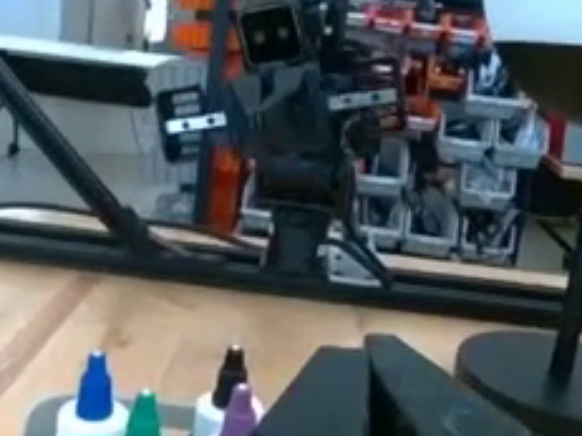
depth of the spot at (547, 175) (inches): 102.2
the spot at (487, 336) z-depth (inches): 25.5
the spot at (331, 187) z distance from camera (inches): 29.0
the spot at (477, 97) observed depth (inches): 87.3
camera-to-spot at (177, 124) distance (inches): 24.1
deeper object, the spot at (517, 336) vs the spot at (568, 34): spot at (517, 336)
